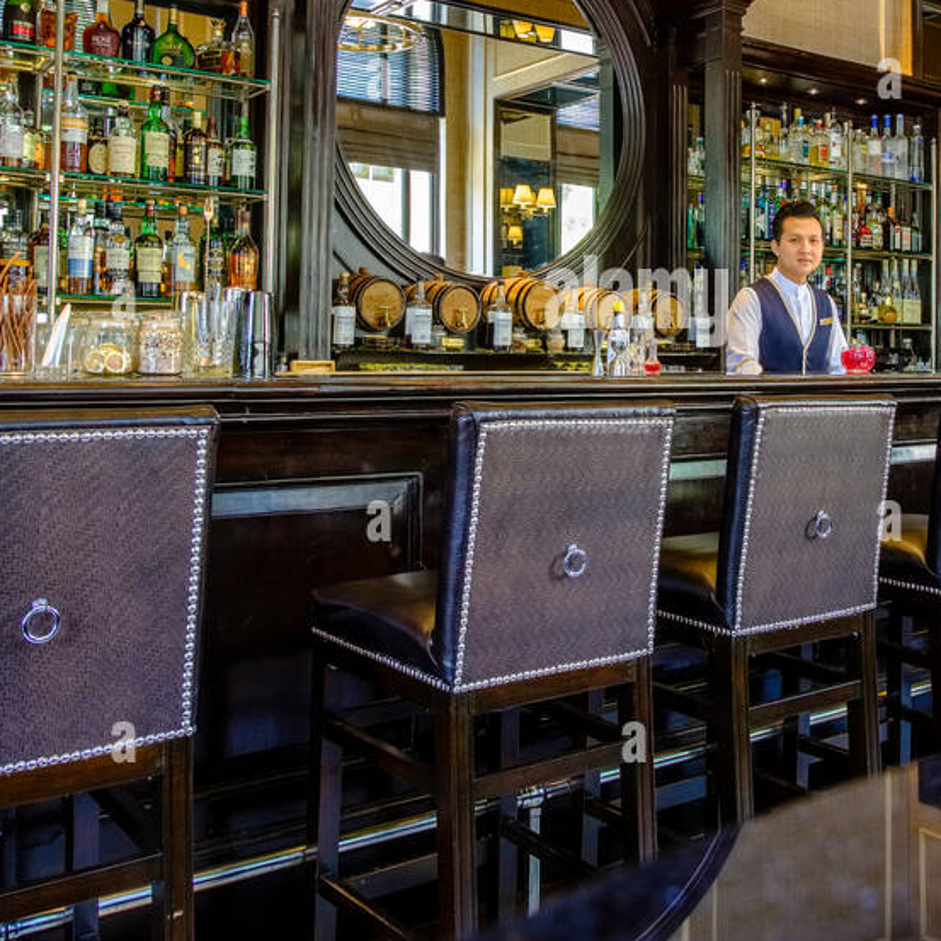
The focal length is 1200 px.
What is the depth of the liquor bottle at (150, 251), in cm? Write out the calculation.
Opposite edges: (148, 204), (147, 298)
Real size ≈ 30.5 cm
Apparent size = √((148 − 147)² + (298 − 204)²) = 94 px
Depth = focal length × real size ÷ apparent size = 1200 × 30.5 ÷ 94 = 389.4 cm
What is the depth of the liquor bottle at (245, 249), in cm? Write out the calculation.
Opposite edges: (246, 209), (242, 288)
Real size ≈ 26.0 cm
Apparent size = √((246 − 242)² + (288 − 209)²) = 79 px
Depth = focal length × real size ÷ apparent size = 1200 × 26.0 ÷ 79 = 394.9 cm
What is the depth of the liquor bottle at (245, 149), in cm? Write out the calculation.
Opposite edges: (243, 109), (243, 190)
Real size ≈ 27.4 cm
Apparent size = 190 − 109 = 81 px
Depth = focal length × real size ÷ apparent size = 1200 × 27.4 ÷ 81 = 405.9 cm
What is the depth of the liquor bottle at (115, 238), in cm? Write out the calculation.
Opposite edges: (116, 195), (114, 295)
Real size ≈ 32.1 cm
Apparent size = √((116 − 114)² + (295 − 195)²) = 100 px
Depth = focal length × real size ÷ apparent size = 1200 × 32.1 ÷ 100 = 385.2 cm
